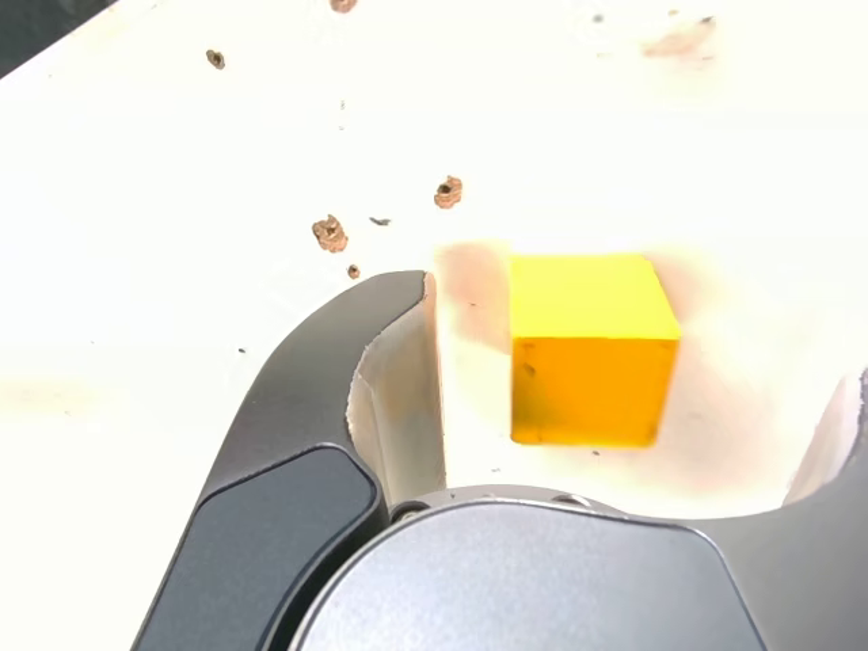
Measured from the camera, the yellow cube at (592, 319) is 13.3 cm away.
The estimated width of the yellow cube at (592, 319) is 3.9 cm.
